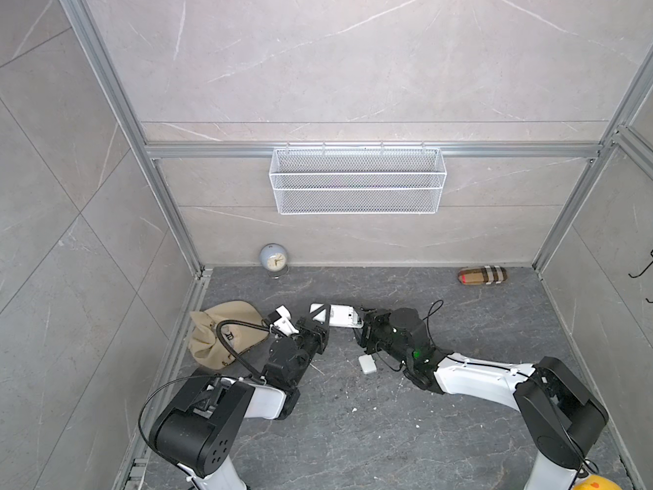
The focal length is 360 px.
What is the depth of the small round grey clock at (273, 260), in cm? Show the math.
Opposite edges: (273, 241), (273, 278)
Actual size ≈ 12.2 cm
Size in the image = 278 - 241 = 37 px
Depth = focal length · actual size / size in the image = 360 · 12.2 / 37 = 118.7 cm
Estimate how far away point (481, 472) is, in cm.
82.1
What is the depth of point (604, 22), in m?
0.75
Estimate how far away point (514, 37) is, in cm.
76.2
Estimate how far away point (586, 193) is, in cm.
102.5
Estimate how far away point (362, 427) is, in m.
0.89
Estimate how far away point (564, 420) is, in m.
0.48
